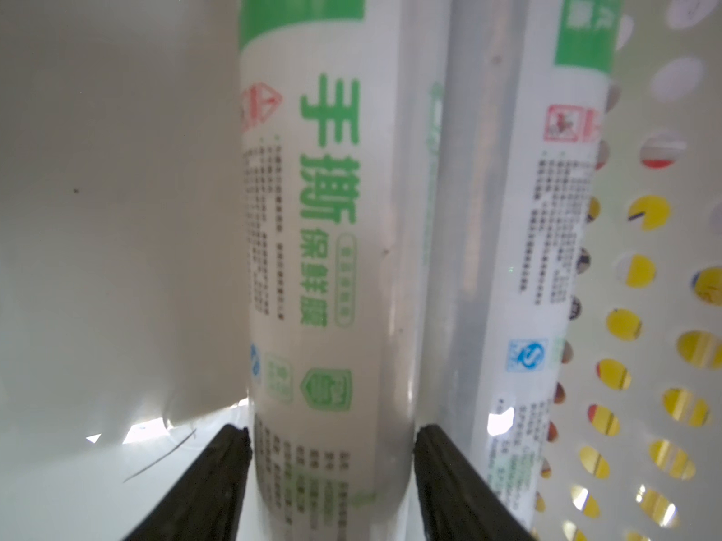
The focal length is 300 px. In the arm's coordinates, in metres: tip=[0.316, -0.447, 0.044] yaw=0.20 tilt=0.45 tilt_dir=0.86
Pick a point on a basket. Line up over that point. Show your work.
Basket: at (673, 327)
Where the gripper would land: (332, 439)
Gap right in the image ≈ 0.081 m
Gap up in the image ≈ 0.038 m
Image right, in the arm's axes = (cos(yaw), sin(yaw)) = (cos(0.20), sin(0.20)) = (0.980, 0.199)
Image up, in the arm's axes = (-sin(yaw), cos(yaw)) = (-0.199, 0.980)
Move = gap right × image right + gap up × image up = 0.081 × (0.980, 0.199) + 0.038 × (-0.199, 0.980) = (0.072, 0.053) m
Target = tip + move = (0.316, -0.447) + (0.072, 0.053) = (0.388, -0.394) m
Distance to move = √(0.072² + 0.053²) = 0.089 m
Lined up before moving (within 0.02 m)? 0.089 ≥ 0.02, so no
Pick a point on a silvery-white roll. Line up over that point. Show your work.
Silvery-white roll: at (323, 235)
Where the gripper would land: (332, 439)
Gap right in the image ≈ -0.011 m
Gap up in the image ≈ 0.062 m
Image right, in the arm's axes = (cos(yaw), sin(yaw)) = (cos(0.20), sin(0.20)) = (0.980, 0.199)
Image up, in the arm's axes = (-sin(yaw), cos(yaw)) = (-0.199, 0.980)
Move = gap right × image right + gap up × image up = -0.011 × (0.980, 0.199) + 0.062 × (-0.199, 0.980) = (-0.023, 0.059) m
Target = tip + move = (0.316, -0.447) + (-0.023, 0.059) = (0.293, -0.388) m
Distance to move = √((-0.023)² + 0.059²) = 0.063 m
Lined up before moving (within 0.02 m)? 0.063 ≥ 0.02, so no
